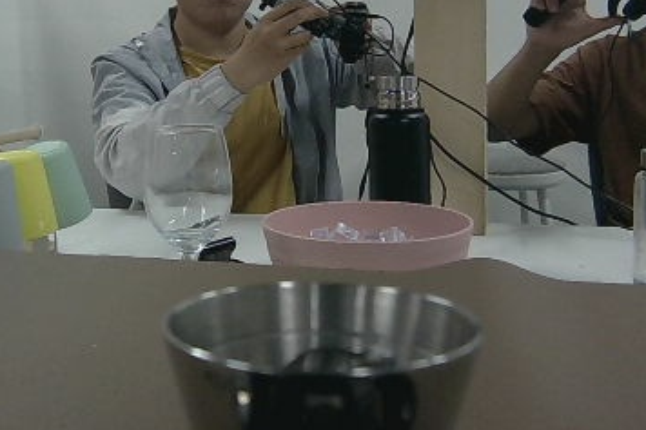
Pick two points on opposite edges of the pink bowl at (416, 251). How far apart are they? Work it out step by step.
Actual span: about 18.0 cm
Edges: (265, 235), (470, 235)
Span in pixels = 470 - 265 = 205 px
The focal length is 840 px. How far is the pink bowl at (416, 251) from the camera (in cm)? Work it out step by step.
Depth = focal length * actual span / span in pixels = 840 * 18.0 / 205 = 73.8 cm
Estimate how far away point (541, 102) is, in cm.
152.5
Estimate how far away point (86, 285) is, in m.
0.57
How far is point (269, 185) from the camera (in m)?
1.45
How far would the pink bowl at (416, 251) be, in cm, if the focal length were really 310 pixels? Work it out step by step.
Depth = focal length * actual span / span in pixels = 310 * 18.0 / 205 = 27.2 cm
